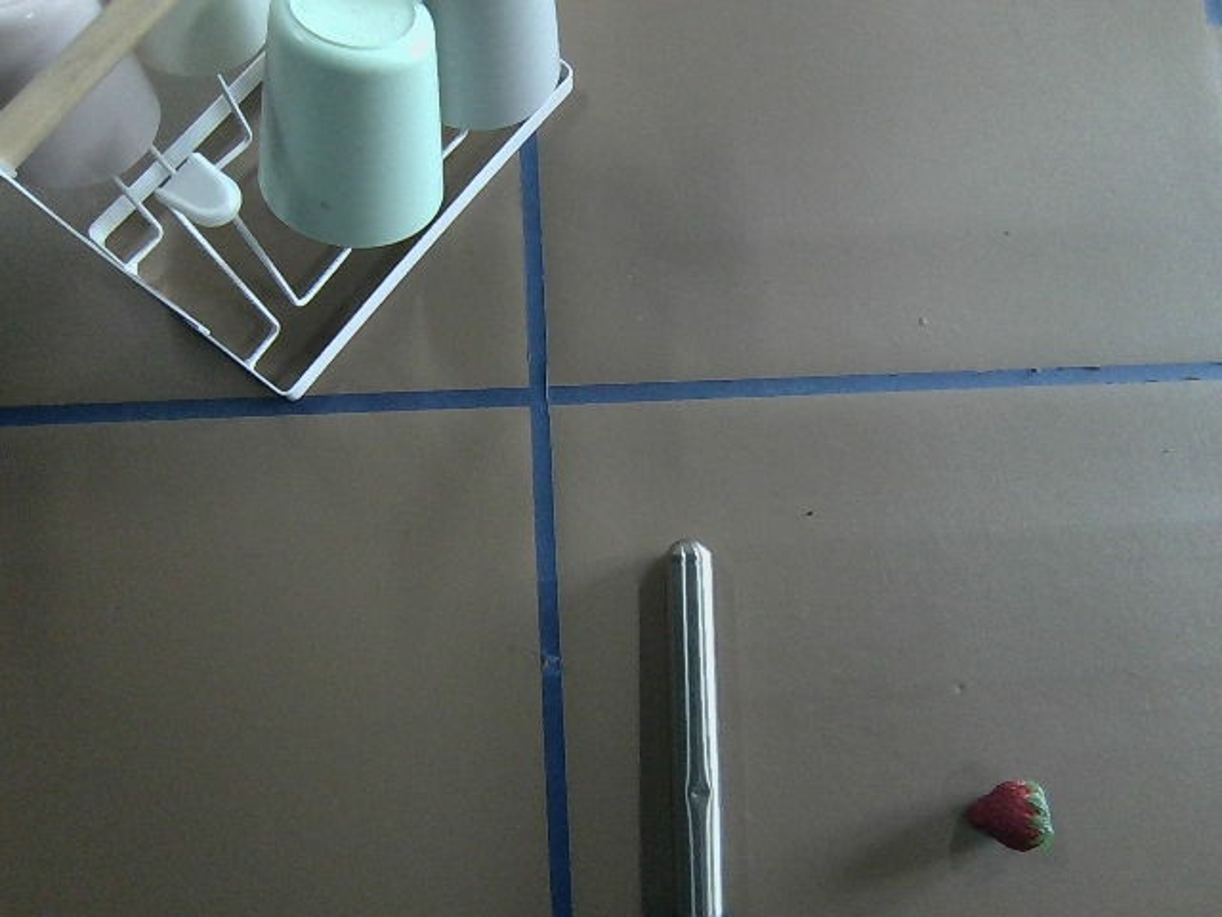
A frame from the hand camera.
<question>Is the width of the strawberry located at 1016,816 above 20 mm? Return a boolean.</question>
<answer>true</answer>
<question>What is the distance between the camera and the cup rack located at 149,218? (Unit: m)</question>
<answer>0.433 m</answer>
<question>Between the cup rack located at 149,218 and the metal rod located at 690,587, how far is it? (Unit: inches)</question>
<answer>12.6 in</answer>
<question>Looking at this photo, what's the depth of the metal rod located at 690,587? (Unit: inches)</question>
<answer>16.9 in</answer>
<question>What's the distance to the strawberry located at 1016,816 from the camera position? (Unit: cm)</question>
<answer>41.5 cm</answer>
